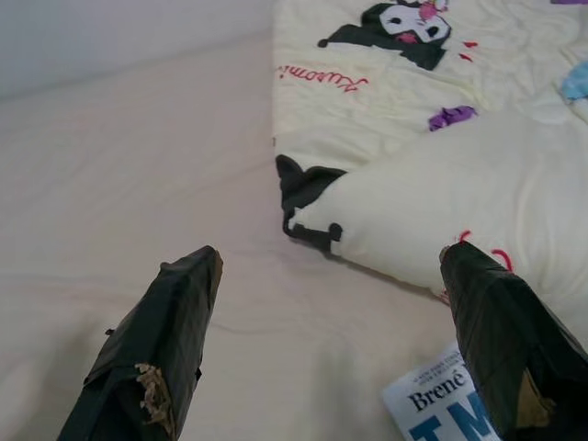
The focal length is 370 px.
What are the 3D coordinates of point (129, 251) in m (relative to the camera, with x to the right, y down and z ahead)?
(-0.212, 0.047, 0.481)

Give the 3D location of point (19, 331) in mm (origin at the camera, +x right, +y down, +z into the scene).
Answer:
(-322, 137, 440)

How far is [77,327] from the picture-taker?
0.425 m

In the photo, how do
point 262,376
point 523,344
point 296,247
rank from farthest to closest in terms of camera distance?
point 296,247, point 262,376, point 523,344

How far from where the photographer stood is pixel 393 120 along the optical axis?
0.467m

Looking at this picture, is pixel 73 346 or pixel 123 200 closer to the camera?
pixel 73 346

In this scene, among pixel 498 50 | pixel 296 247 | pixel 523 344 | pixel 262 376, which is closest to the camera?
pixel 523 344

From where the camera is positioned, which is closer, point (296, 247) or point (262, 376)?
point (262, 376)

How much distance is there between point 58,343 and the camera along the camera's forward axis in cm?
41.8

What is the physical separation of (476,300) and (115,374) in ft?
0.242

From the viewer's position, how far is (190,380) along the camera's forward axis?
0.261 feet

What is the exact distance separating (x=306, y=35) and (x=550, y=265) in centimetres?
52.4

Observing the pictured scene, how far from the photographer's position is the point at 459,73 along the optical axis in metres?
0.505

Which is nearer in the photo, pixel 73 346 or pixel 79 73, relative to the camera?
pixel 73 346

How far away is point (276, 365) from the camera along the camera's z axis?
0.345 metres

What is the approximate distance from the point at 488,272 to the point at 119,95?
0.852 meters

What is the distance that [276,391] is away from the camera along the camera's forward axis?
0.330m

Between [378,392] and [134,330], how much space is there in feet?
0.946

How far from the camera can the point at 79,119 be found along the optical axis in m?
0.768

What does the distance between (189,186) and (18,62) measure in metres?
0.644

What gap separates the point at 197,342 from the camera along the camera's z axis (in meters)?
0.084

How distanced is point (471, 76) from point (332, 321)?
1.222 feet

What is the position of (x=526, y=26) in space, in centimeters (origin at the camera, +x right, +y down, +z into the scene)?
(32.8, -26.5, 53.0)
